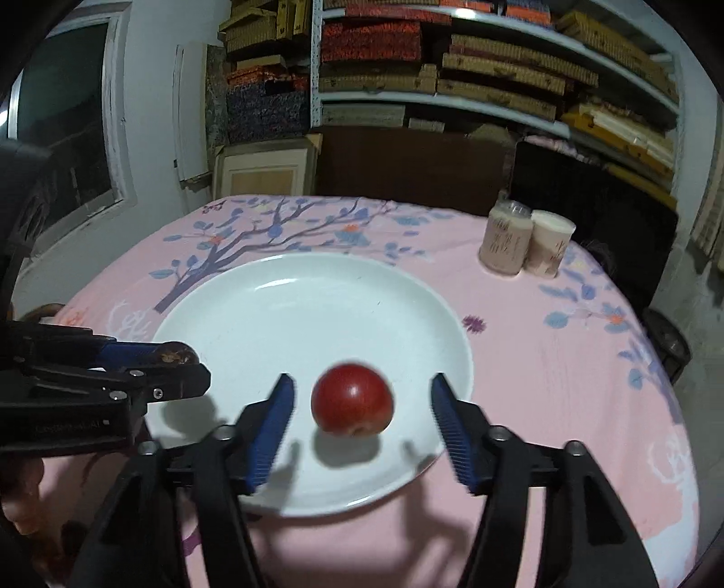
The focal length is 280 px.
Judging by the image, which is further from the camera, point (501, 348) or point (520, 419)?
point (501, 348)

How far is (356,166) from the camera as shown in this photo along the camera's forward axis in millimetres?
1146

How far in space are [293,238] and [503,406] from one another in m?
0.361

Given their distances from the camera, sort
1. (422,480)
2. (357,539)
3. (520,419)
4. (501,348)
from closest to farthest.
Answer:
1. (357,539)
2. (422,480)
3. (520,419)
4. (501,348)

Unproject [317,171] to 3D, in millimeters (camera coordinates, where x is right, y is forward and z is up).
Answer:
(-220, 1192, 646)

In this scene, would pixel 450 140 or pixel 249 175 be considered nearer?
pixel 450 140

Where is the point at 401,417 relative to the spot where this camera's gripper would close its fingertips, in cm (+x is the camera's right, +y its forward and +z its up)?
(2.4, 5.0, -3.8)

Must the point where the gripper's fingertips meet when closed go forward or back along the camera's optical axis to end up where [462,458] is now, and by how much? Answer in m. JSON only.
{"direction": "back", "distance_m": 0.059}

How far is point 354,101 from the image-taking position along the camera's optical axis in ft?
3.357

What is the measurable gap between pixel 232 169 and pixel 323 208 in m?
1.108

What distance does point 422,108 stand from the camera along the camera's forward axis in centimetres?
99.3

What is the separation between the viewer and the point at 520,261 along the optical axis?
1.108 feet

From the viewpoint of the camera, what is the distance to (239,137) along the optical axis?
1.276 meters

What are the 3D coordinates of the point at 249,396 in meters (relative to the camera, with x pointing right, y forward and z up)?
(-0.087, 0.190, -0.066)

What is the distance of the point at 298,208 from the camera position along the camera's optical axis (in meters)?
0.507

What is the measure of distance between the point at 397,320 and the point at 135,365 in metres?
0.211

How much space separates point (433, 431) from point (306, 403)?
9.1cm

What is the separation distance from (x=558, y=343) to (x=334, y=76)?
132.8 centimetres

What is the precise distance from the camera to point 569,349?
0.762 ft

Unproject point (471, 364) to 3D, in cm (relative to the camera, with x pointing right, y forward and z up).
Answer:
(7.6, 18.3, -3.9)

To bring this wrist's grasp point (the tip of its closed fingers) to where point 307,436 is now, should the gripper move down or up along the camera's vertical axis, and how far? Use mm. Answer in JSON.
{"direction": "down", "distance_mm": 48}

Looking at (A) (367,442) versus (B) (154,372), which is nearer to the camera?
(B) (154,372)

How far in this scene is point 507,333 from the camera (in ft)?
0.843

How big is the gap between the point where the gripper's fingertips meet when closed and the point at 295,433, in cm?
7.7

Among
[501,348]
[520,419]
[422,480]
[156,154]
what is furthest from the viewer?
[156,154]

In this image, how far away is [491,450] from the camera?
0.217 feet

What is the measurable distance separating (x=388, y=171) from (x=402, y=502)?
1226 mm
